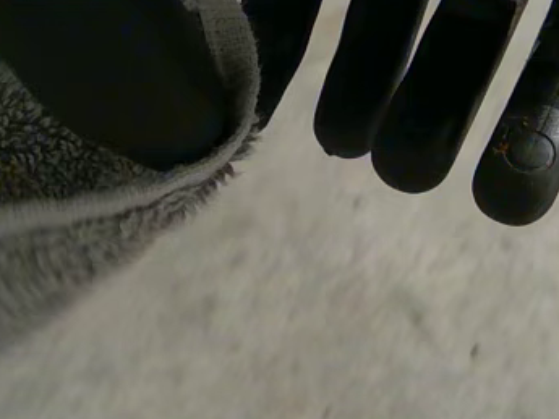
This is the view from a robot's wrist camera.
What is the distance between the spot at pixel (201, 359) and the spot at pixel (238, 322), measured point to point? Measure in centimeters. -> It's about 4.7 cm.
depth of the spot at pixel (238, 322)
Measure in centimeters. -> Estimated at 59.4 cm.
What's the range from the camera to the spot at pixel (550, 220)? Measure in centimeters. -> Somewhere near 64.0 cm.
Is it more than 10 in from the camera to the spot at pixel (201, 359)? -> Yes.
